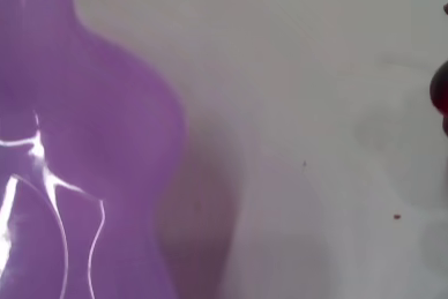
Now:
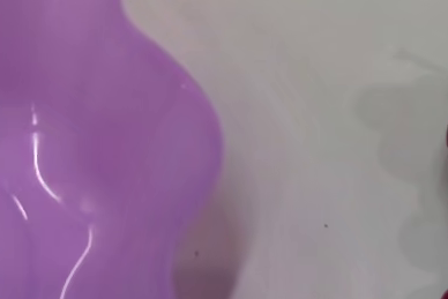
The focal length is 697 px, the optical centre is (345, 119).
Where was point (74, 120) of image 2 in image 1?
[67, 116]
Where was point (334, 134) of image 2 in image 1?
[295, 82]
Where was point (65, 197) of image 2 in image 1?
[77, 185]
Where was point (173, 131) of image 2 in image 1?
[141, 113]
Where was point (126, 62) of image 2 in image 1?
[91, 61]
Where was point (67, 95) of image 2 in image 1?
[55, 96]
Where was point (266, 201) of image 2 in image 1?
[245, 153]
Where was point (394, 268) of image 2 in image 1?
[362, 190]
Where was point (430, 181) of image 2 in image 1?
[385, 108]
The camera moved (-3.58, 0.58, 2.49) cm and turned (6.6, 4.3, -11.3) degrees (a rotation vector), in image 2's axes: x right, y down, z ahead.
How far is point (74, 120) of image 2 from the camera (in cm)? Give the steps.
Same point in image 1: (67, 116)
Lens distortion: small
With the camera's turn undone = (67, 116) rotated by (-6.6, -4.3, 11.3) degrees = (2, 136)
Parallax in x = 2 - 74 = -72 px
Pixels from centre = 2 - 345 = -343 px
Depth = (focal length * move right - pixels from centre * move ahead) / parallax = (697 * (-3.58) - (-343) * 2.49) / (-72) = (-2495.26 - (-854.07)) / (-72) = -1641.19 / (-72) = 22.8 cm
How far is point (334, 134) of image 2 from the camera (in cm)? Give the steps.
Same point in image 1: (295, 82)
Lens distortion: small
With the camera's turn undone = (295, 82) rotated by (-6.6, -4.3, 11.3) degrees = (243, 148)
Parallax in x = 243 - 334 = -91 px
Pixels from centre = 243 - 345 = -102 px
Depth = (focal length * move right - pixels from centre * move ahead) / parallax = (697 * (-3.58) - (-102) * 2.49) / (-91) = (-2495.26 - (-253.98)) / (-91) = -2241.28 / (-91) = 24.6 cm
